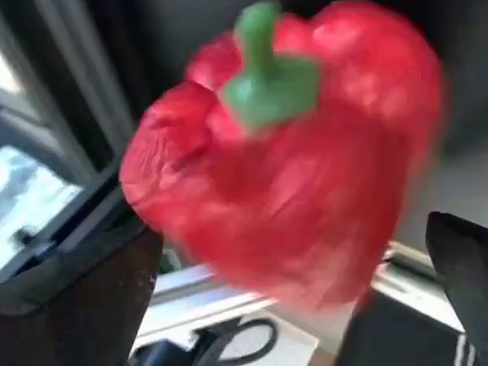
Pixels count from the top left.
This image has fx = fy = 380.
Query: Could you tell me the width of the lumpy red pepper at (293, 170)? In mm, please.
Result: That'd be about 60 millimetres.
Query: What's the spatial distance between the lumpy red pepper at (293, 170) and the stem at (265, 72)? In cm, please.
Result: Close to 2.0 centimetres.
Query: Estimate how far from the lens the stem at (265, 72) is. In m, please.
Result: Estimated at 0.073 metres.
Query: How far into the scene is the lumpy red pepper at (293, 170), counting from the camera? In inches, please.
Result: The lumpy red pepper at (293, 170) sits about 2.9 inches away.
